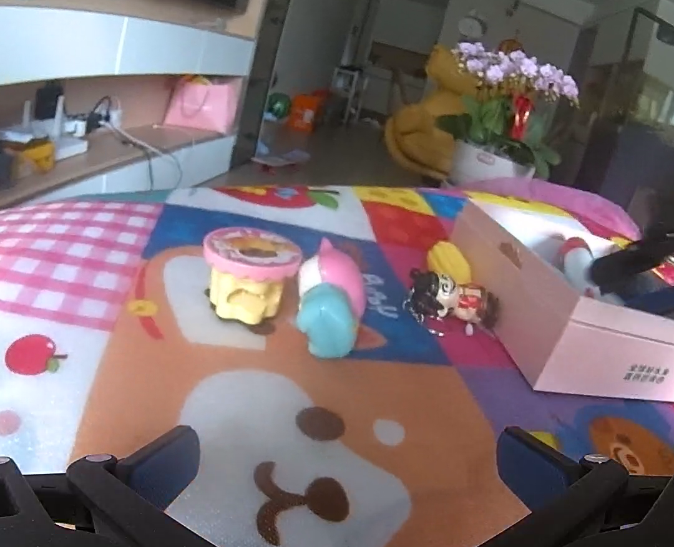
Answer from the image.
Question: Estimate the true distance between the flower pot at pixel (x=506, y=111) and the bright patchwork mat at pixel (x=32, y=304).
Answer: ~131.8 centimeters

Question: Find the depth of the bright patchwork mat at pixel (x=32, y=304).
Answer: ~21.8 centimeters

Question: How far is the yellow cake toy at pixel (x=248, y=275) from where the picture was taken?
Answer: ~23.6 centimeters

